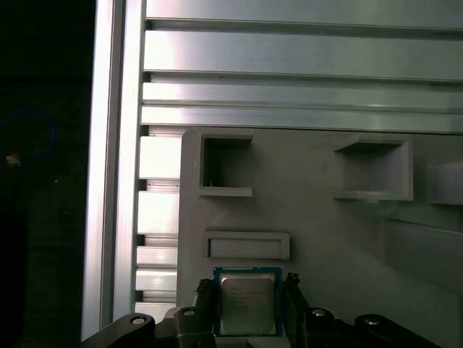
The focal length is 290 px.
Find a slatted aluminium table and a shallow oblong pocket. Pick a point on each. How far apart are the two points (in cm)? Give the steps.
Slatted aluminium table: at (290, 58), depth ≈ 21.5 cm
Shallow oblong pocket: at (247, 246), depth ≈ 19.2 cm
Difference across the image ≈ 14.0 cm
Depth difference = 21.5 − 19.2 = 2.3 cm
Straight-line distance = √(difference across the image² + depth difference²) = √(14.0² + 2.3²) = 14.2 cm
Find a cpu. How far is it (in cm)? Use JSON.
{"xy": [247, 303], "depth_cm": 14.4}
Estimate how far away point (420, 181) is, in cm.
20.5
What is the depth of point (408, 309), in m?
0.201
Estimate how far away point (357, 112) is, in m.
0.214
